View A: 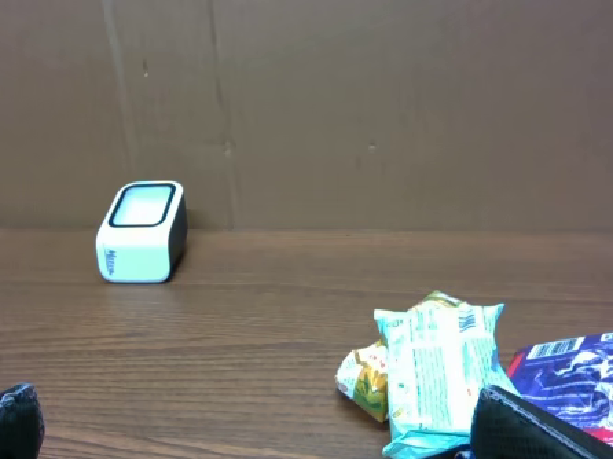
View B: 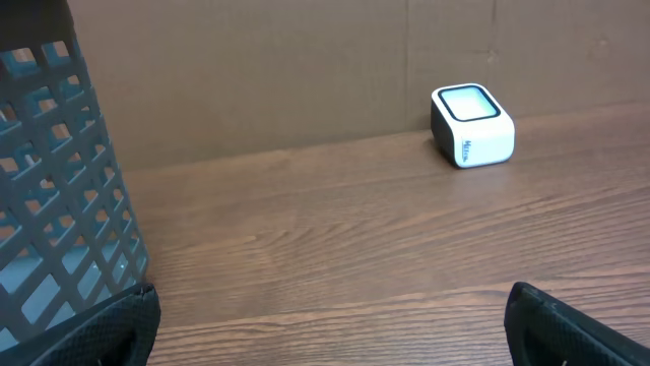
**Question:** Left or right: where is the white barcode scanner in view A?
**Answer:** left

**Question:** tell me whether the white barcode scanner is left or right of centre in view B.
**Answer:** right

